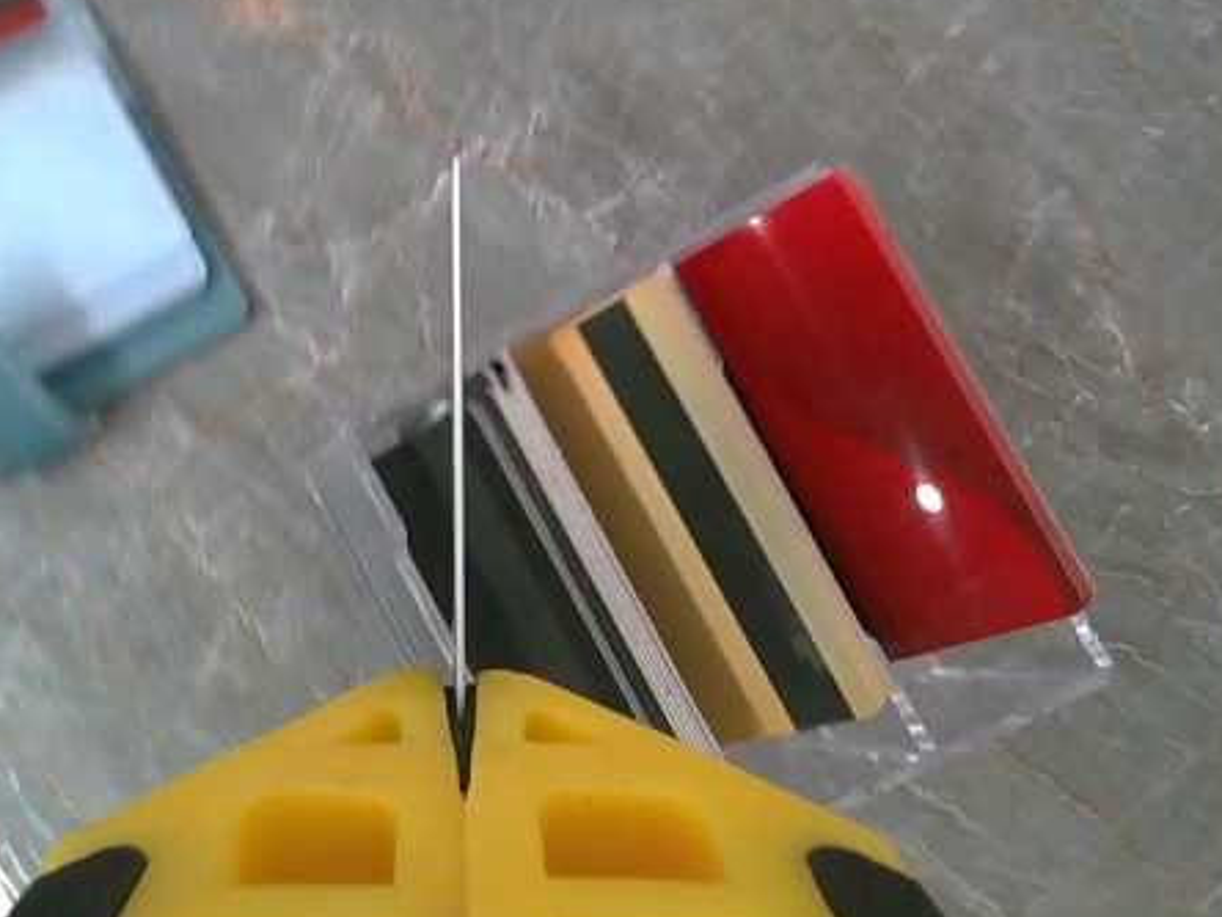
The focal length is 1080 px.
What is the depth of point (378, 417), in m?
0.25
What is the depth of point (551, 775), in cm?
7.2
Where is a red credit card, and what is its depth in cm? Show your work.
Position in the image: (945, 546)
Edges: (757, 219), (996, 634)
Size in pixels = √((996 − 757)² + (634 − 219)²) = 479 px
Real size ≈ 8.4 cm
Depth = focal length × real size / size in pixels = 1080 × 8.4 / 479 = 18.9 cm
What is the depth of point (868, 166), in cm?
25.9
